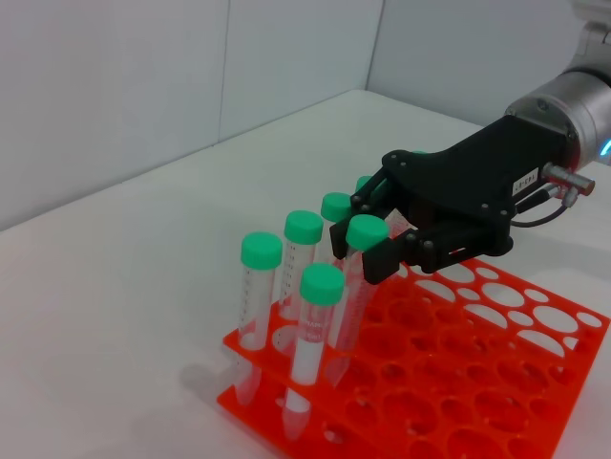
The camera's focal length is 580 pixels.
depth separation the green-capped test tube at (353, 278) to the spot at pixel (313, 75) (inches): 20.4
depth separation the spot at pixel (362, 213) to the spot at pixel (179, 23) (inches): 8.7
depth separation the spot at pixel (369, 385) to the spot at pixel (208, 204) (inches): 8.8
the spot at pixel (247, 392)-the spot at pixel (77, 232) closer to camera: spot at pixel (247, 392)
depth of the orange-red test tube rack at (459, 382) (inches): 13.7
